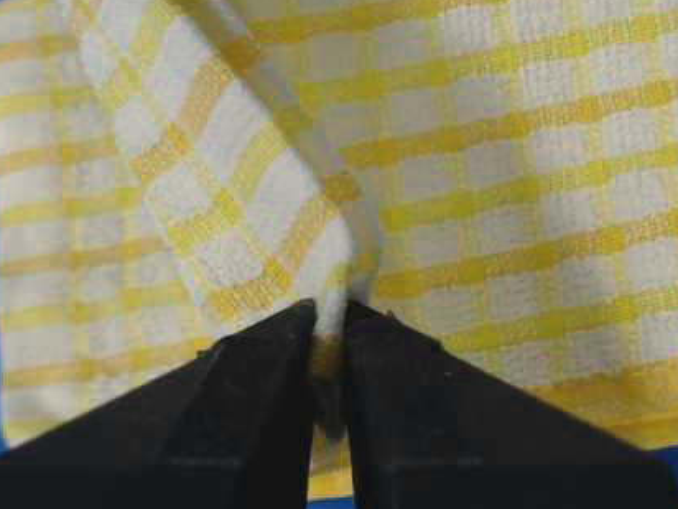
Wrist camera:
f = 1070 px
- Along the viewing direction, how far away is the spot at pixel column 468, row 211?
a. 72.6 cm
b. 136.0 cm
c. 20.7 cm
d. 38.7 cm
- c
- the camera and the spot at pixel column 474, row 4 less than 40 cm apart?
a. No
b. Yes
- b
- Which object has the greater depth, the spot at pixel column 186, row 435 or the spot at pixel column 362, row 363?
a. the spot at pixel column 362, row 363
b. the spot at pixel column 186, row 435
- a
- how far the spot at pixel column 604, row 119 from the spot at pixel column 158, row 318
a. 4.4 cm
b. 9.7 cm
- b
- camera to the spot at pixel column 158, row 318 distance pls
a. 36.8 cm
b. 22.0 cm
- b
